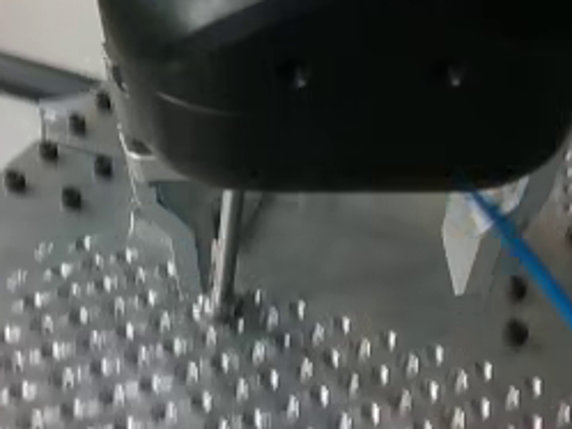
[request] What is the distance between the camera and point (x=143, y=239)?
[reply] 32.0cm or so.
[request] Estimate the camera's range to point (x=67, y=379).
[reply] It's roughly 25.3cm from the lens.
[request] Depth of point (x=210, y=388) from the viewer?
[reply] Approximately 25.9cm.
[request] In three-dimensional space, how far apart are point (x=67, y=379) and point (x=83, y=145)?
[reply] Best guess: 15.7cm.
[request] How far back from the lens is point (x=384, y=269)?
[reply] Point (x=384, y=269) sits about 32.9cm away.
[request] Tell me which of point (x=554, y=375) and point (x=83, y=145) sits nearer to the lens.
[reply] That would be point (x=554, y=375).
[request] Measure how far point (x=143, y=239) and point (x=210, y=388) are from each other.
[reply] It's about 8.9cm.
